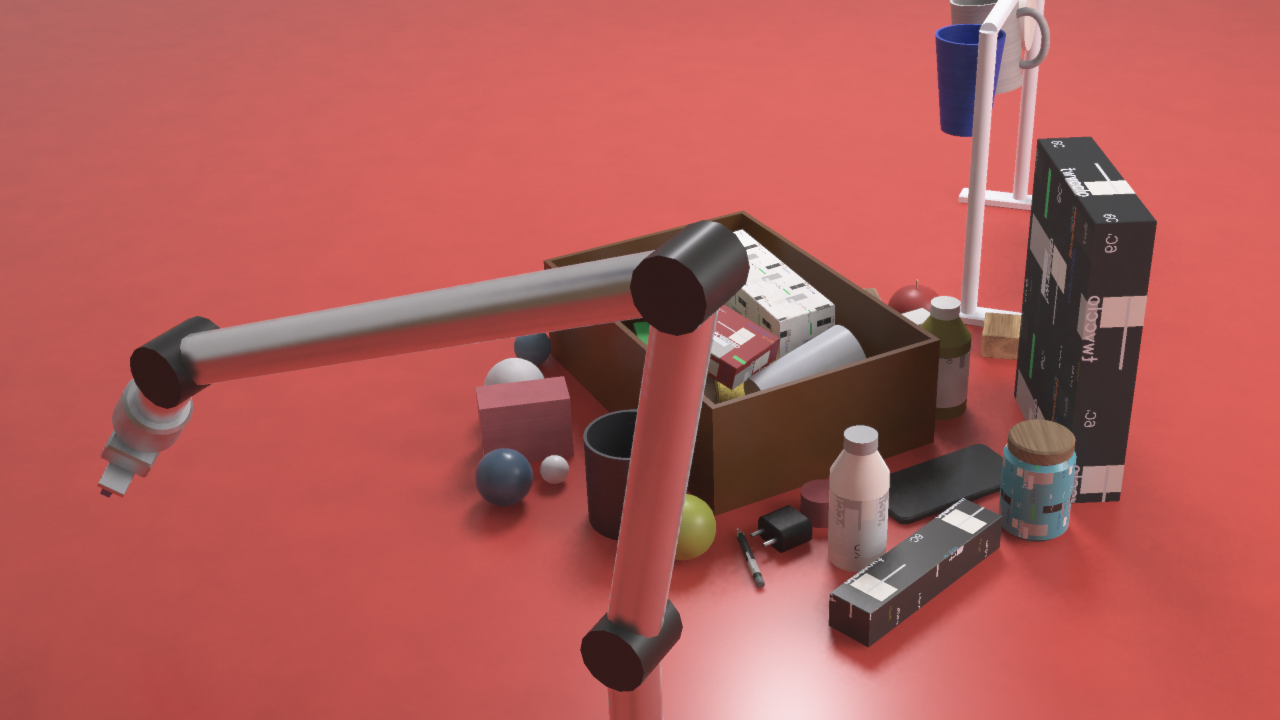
Need the farther of the pen @ (x=750, y=559) and the ball @ (x=533, y=348) from the camera.
A. the ball
B. the pen
A
Need the farther of the surface at (x=1243, y=615) and the bottle @ (x=950, y=356) from the camera.
A. the surface at (x=1243, y=615)
B. the bottle @ (x=950, y=356)
B
Need the farther of the box @ (x=1084, y=307) and the surface at (x=642, y=497) from the camera.
A. the surface at (x=642, y=497)
B. the box @ (x=1084, y=307)
B
Need the farther of the surface at (x=590, y=403) and the surface at (x=95, y=43) from the camera.
A. the surface at (x=590, y=403)
B. the surface at (x=95, y=43)
B
Please report the distance between the lens and the surface at (x=564, y=444).
A. 2.44m
B. 1.58m
B
what is distance of the surface at (x=957, y=401) to the camera
A. 5.40m
B. 9.85m
C. 2.96m
D. 1.62m
D
